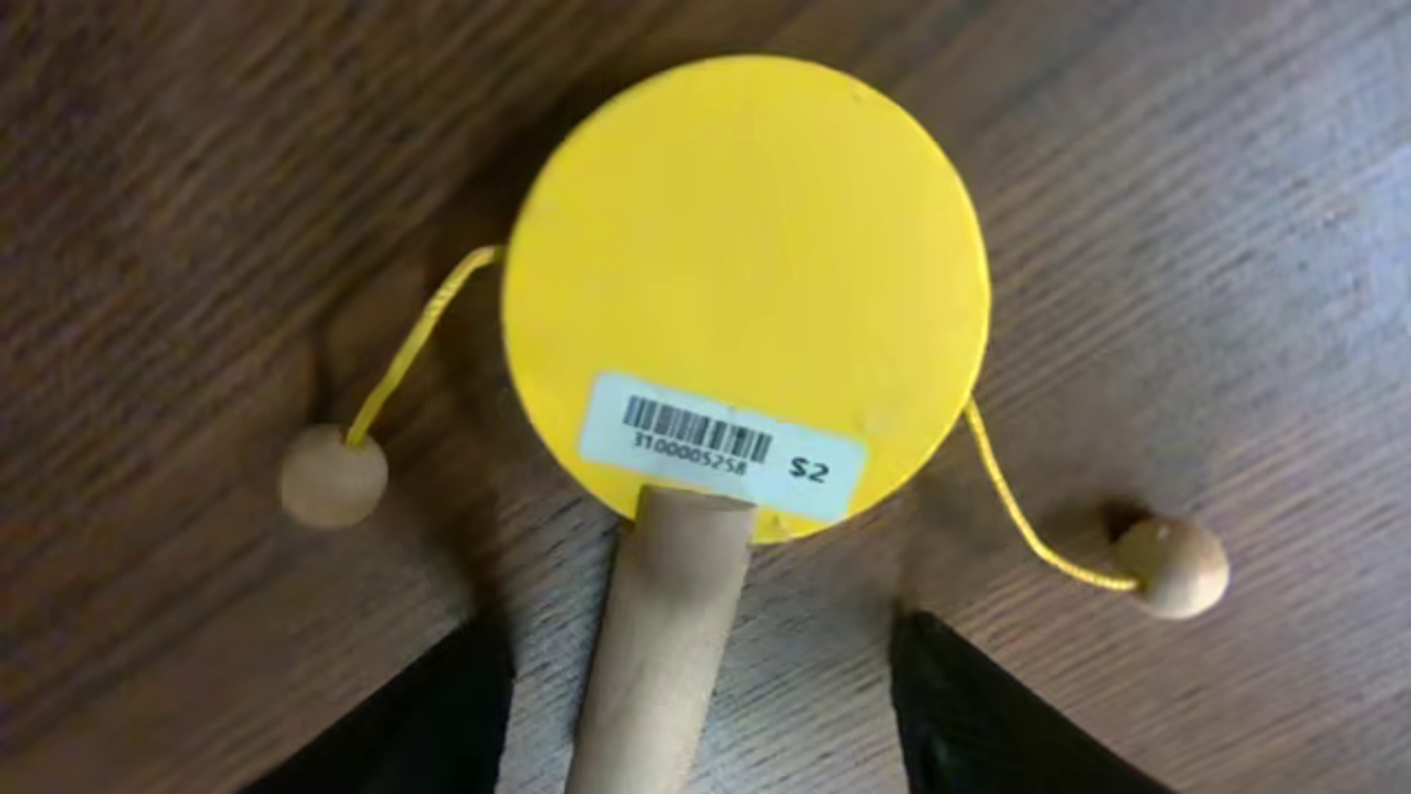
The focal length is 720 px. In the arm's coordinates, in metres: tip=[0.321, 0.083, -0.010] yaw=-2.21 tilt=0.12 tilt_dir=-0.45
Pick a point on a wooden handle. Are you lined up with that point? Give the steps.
Wooden handle: at (660, 640)
Going straight down, the gripper lands at: (700, 652)
Gap right in the picture ≈ -0.004 m
Gap up in the picture ≈ 0.010 m
Picture right, in the arm's axes = (cos(yaw), sin(yaw)) = (cos(-2.21), sin(-2.21)) = (-0.597, -0.803)
Picture up, in the arm's axes = (-sin(yaw), cos(yaw)) = (0.803, -0.597)
Move = gap right * picture right + gap up * picture up = -0.004 * (-0.597, -0.803) + 0.010 * (0.803, -0.597) = (0.010, -0.003) m
Goal = tip + move = (0.321, 0.083) + (0.010, -0.003) = (0.331, 0.080) m
Length of the move = sqrt(0.010^2 + (-0.003)^2) = 0.010 m
Lined up (within 0.02 m)? 0.010 < 0.02, so yes
